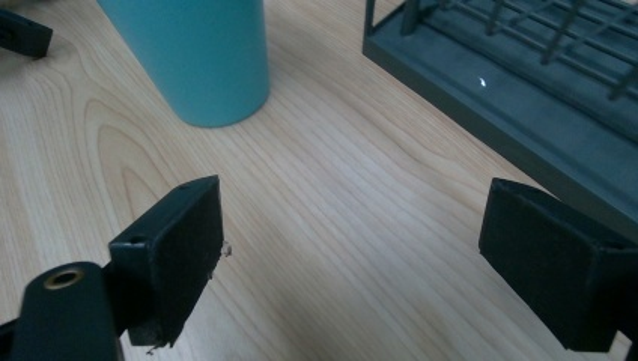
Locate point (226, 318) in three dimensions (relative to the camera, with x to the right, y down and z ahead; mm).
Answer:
(-35, 52, 123)

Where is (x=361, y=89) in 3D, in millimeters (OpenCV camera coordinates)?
(26, -54, 196)

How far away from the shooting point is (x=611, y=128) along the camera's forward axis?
0.462 ft

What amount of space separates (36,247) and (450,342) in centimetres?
17.6

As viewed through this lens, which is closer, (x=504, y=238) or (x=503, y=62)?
(x=504, y=238)

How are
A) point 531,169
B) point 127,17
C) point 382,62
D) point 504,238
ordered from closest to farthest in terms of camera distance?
1. point 504,238
2. point 127,17
3. point 531,169
4. point 382,62

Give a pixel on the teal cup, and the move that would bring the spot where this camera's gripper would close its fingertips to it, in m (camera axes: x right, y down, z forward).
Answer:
(196, 51), offset (-0.062, -0.062, 0.029)

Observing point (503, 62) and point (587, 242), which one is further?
point (503, 62)

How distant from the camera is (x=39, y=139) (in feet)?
0.601

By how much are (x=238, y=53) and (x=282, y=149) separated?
0.051 metres

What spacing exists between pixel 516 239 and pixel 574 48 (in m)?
0.136

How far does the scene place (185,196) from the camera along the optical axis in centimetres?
7.7

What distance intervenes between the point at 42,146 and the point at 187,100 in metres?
0.090

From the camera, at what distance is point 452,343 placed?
115 mm

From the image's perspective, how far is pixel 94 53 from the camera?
229mm

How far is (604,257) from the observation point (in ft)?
0.194

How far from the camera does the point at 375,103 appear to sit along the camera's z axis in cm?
18.9

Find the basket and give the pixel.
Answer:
(527,68)

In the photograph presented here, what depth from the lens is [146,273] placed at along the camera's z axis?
6.1cm
